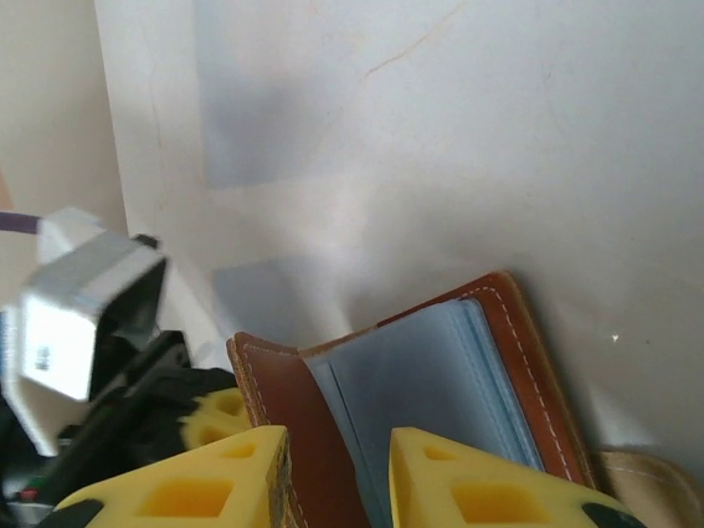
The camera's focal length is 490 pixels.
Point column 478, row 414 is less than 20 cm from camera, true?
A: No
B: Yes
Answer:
B
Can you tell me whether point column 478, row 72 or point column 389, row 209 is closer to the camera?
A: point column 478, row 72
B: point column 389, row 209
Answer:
A
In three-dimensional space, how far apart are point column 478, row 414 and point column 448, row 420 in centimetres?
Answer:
0.8 cm
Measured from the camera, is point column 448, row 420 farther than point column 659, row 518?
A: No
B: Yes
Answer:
B
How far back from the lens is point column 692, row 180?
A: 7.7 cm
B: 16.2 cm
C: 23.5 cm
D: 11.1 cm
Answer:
A
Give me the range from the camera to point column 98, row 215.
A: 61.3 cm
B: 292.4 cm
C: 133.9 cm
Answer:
A
